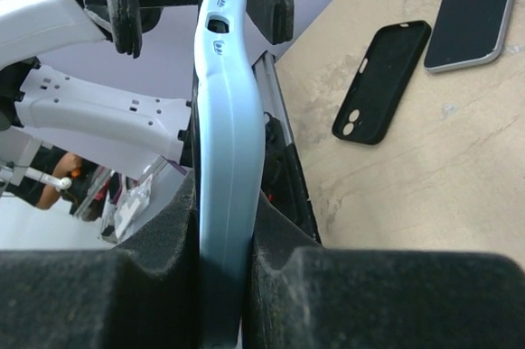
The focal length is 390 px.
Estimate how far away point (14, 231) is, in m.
2.570
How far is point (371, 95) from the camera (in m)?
0.452
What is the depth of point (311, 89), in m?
0.573
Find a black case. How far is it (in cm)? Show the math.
Pixel: (382, 78)
Endpoints: (353, 141), (407, 22)
Size in pixels = √((407 − 353)² + (141 − 22)²) = 131 px
Actual size ≈ 15.3 cm
Distance = focal length × actual size / size in pixels = 390 × 15.3 / 131 = 45.5 cm
